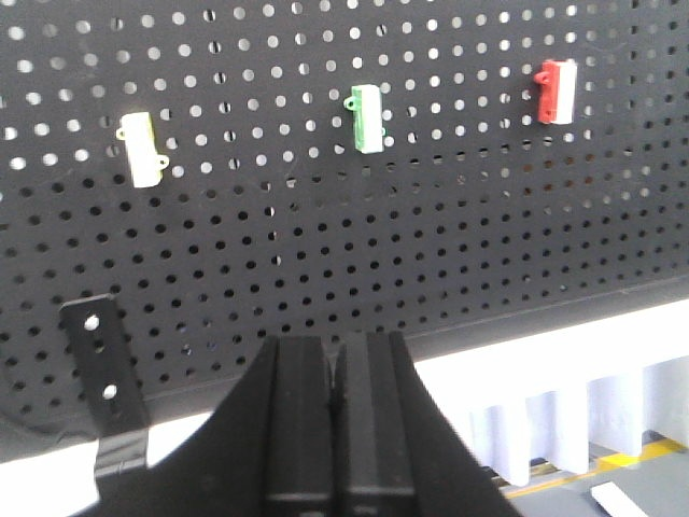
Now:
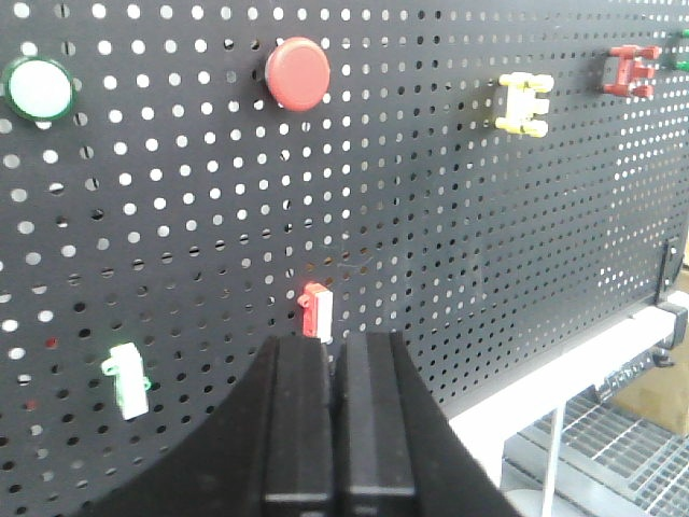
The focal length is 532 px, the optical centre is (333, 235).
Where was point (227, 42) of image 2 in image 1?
out of view
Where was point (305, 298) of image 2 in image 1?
[543, 74]
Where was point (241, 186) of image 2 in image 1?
out of view
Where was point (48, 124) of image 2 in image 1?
out of view
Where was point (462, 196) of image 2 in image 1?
out of view
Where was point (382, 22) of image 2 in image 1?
out of view
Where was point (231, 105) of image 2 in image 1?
out of view
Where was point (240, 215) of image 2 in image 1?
out of view
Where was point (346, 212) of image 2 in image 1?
out of view
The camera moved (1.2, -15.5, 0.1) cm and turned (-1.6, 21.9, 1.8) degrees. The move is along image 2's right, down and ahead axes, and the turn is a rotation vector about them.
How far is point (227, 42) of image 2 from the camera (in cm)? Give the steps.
Same point in image 1: out of view, so can't triangulate
Depth by eye ≈ 28.2 cm
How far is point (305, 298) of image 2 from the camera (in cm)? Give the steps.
Same point in image 1: (543, 74)
Lens distortion: small
Corrected for the turn = (543, 74) rotated by (1.6, -21.9, -1.8) degrees = (326, 66)
Disparity in y = 66 − 298 = -232 px
Pixels from centre = 66 − 235 = -169 px
Depth = (focal length × move down − pixels from centre × move ahead) ÷ disparity = (532 × (-15.5) − (-169) × 0.1) ÷ (-232) = (-8246 − (-16.9)) ÷ (-232) = -8229.1 ÷ (-232) = 35.5 cm
